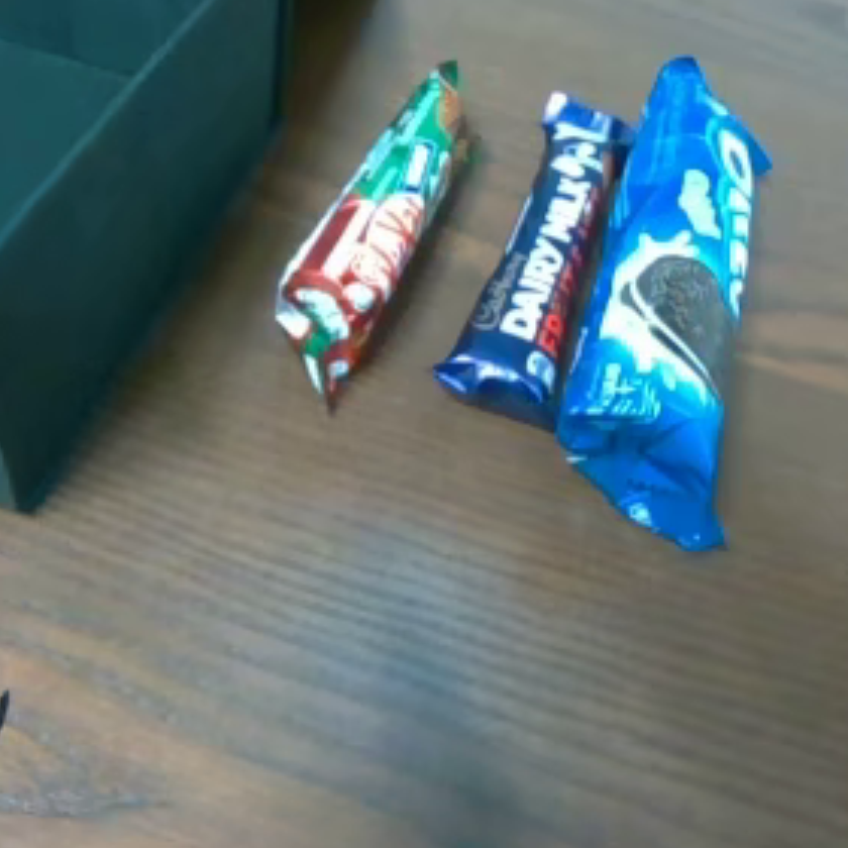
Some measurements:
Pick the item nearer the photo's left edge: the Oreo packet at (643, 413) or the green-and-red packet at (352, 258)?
the green-and-red packet
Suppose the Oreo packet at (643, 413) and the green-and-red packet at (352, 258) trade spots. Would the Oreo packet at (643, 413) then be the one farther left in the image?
yes
